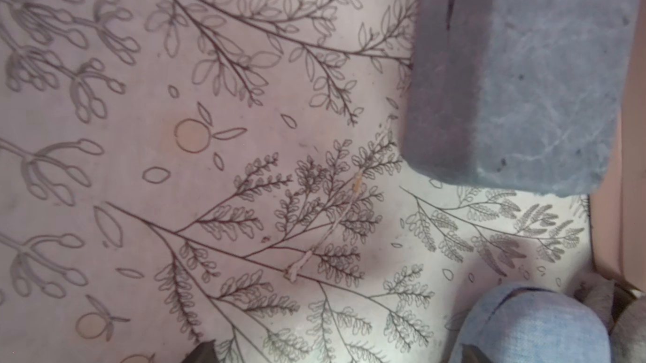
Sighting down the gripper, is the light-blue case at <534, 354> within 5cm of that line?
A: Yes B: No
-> B
